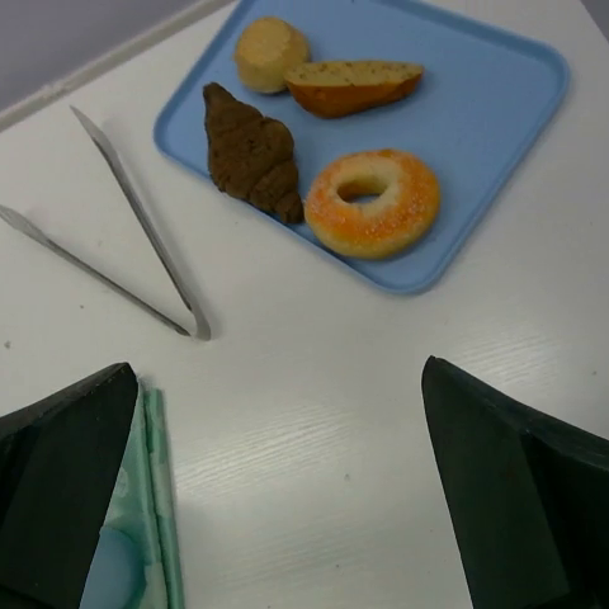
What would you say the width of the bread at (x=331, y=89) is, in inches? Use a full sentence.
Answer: The width of the bread at (x=331, y=89) is 1.6 inches.
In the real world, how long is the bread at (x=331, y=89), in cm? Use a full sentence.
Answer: A ruler laid along the bread at (x=331, y=89) would read about 9.6 centimetres.
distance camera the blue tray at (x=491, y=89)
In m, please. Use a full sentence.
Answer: The range from the camera to the blue tray at (x=491, y=89) is 0.378 metres.
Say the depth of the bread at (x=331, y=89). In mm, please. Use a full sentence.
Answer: Looking through the camera, the bread at (x=331, y=89) is about 383 millimetres away.
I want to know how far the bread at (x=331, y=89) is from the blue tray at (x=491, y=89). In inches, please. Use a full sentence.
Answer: A straight line from the bread at (x=331, y=89) to the blue tray at (x=491, y=89) would be 4.8 inches long.
